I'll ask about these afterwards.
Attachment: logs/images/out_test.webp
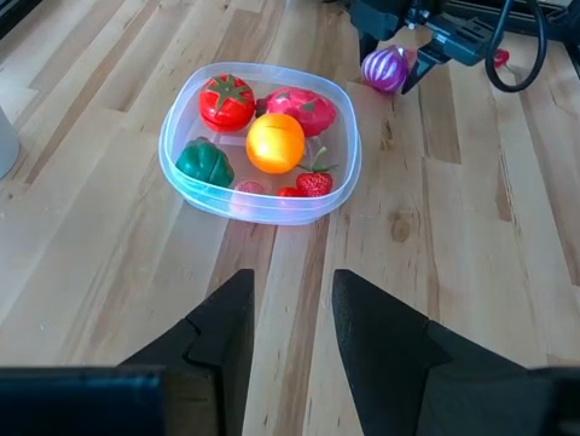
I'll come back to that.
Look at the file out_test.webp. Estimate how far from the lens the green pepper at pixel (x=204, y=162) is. 31.3 cm
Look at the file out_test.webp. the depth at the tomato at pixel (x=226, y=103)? 35.0 cm
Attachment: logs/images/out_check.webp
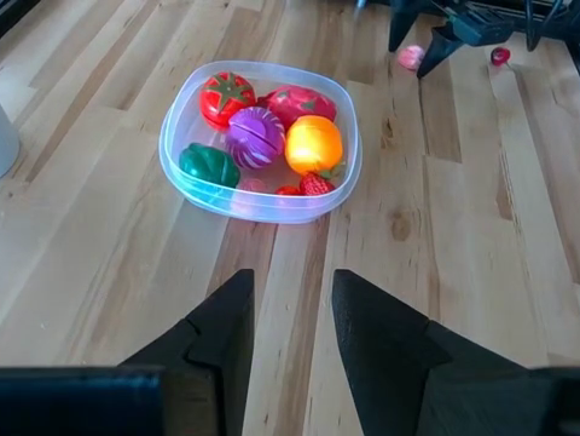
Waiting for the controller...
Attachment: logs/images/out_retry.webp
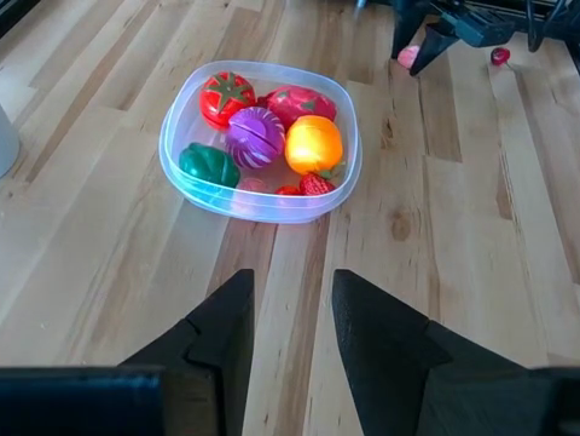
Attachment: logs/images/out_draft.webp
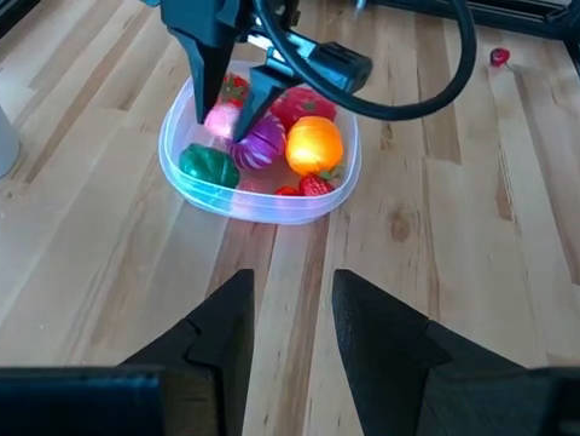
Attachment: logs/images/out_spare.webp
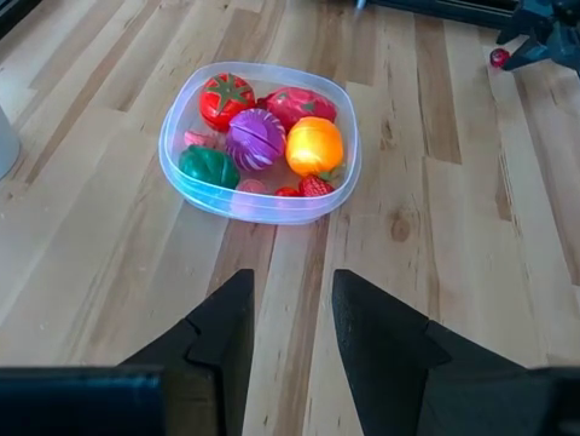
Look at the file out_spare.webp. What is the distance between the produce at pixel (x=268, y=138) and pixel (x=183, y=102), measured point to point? 8.9 cm
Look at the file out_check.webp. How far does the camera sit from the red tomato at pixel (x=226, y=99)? 35.0 cm
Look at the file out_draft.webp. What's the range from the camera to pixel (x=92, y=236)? 30.2 cm
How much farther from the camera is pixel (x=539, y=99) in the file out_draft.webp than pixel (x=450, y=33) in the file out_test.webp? 13.2 cm
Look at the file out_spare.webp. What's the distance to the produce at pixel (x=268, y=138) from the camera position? 33.1 cm
